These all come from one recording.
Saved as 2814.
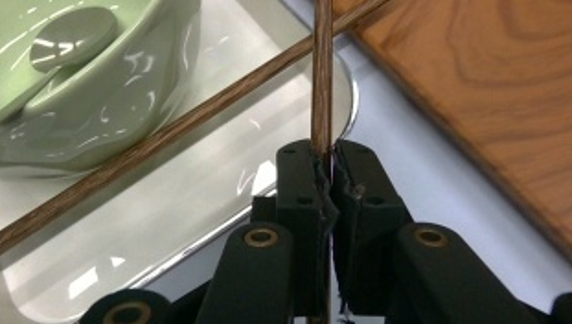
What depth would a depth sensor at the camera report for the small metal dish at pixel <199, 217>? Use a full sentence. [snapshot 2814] The small metal dish at pixel <199, 217> is at a depth of 14.3cm.
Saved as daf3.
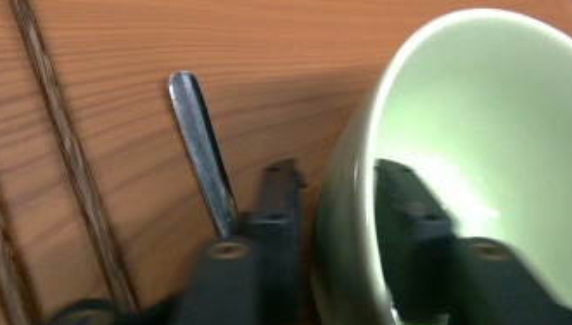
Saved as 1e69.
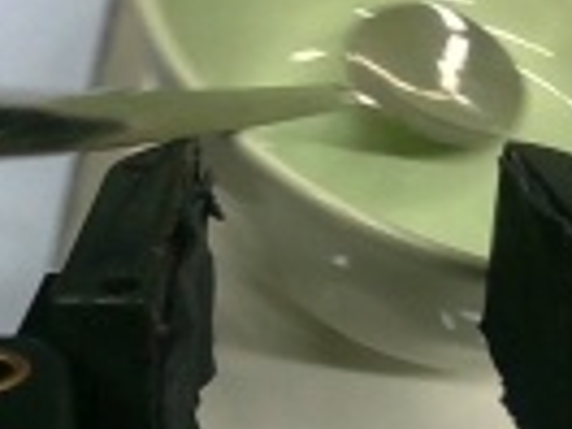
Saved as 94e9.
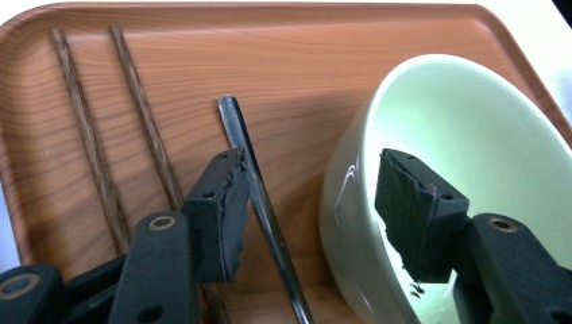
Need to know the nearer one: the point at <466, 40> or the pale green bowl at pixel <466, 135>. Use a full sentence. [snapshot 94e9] Looking at the point at <466, 40> and the pale green bowl at pixel <466, 135>, what sits nearer the lens is the pale green bowl at pixel <466, 135>.
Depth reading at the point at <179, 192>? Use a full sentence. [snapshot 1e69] The scene depth at the point at <179, 192> is 9.0cm.
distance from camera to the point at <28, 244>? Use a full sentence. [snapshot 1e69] The point at <28, 244> lies at roughly 18.0cm from the camera.
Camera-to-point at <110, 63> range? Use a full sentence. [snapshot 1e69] The point at <110, 63> has a depth from the camera of 18.9cm.
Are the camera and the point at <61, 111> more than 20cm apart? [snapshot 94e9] no
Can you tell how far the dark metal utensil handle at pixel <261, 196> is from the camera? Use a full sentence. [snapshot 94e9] The range from the camera to the dark metal utensil handle at pixel <261, 196> is 13.3cm.
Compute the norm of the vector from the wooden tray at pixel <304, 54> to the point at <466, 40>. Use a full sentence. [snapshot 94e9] The wooden tray at pixel <304, 54> and the point at <466, 40> are 18.1cm apart.
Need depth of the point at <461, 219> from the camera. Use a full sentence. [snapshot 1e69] The scene depth at the point at <461, 219> is 19.1cm.
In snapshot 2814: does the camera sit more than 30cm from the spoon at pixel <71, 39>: no
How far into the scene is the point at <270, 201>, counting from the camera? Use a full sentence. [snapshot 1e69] From where the picture was taken, the point at <270, 201> is about 10.3cm away.
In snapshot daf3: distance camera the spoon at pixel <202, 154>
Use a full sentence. In camera coordinates, the spoon at pixel <202, 154> has a depth of 12.2cm.
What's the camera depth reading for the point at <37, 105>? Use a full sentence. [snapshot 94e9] The point at <37, 105> sits 11.0cm from the camera.
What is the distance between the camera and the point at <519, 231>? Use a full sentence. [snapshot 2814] From where the picture was taken, the point at <519, 231> is about 13.2cm away.
